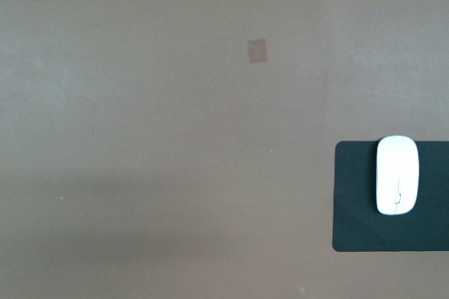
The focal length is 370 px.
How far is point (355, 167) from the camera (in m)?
0.530
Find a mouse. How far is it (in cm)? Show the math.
Pixel: (397, 165)
Edges: (397, 136), (397, 214)
Span in pixels = 214 - 136 = 78 px
Real span ≈ 11.0 cm
Depth = focal length * real span / span in pixels = 370 * 11.0 / 78 = 52.2 cm
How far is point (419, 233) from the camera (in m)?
0.548
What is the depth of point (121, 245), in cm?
54.6
